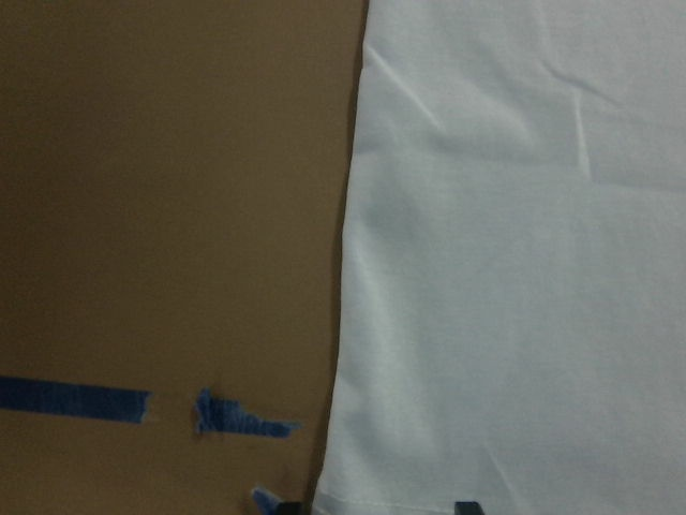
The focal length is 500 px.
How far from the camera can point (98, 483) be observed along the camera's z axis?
0.519 ft

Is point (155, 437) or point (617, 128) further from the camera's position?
point (617, 128)

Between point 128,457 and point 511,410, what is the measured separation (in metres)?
0.127

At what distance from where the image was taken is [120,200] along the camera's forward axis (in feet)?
0.556

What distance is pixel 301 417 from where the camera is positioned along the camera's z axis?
16.5cm

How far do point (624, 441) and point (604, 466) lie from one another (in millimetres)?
11

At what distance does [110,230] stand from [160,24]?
76mm

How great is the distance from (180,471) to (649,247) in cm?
17.9

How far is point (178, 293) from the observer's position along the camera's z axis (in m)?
0.167

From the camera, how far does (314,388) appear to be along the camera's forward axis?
166 mm

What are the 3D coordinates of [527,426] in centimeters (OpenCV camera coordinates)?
(6.2, 5.6, 16.9)

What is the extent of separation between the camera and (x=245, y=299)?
0.168 m

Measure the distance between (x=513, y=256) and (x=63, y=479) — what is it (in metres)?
0.166

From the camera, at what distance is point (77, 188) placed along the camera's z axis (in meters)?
0.169

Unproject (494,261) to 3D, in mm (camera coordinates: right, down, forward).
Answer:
(53, 0, 175)

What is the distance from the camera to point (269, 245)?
17.1 cm

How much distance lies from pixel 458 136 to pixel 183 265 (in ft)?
0.349

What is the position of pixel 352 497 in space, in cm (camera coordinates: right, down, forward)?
(0.3, 7.7, 16.2)

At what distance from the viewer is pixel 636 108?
18.5 cm
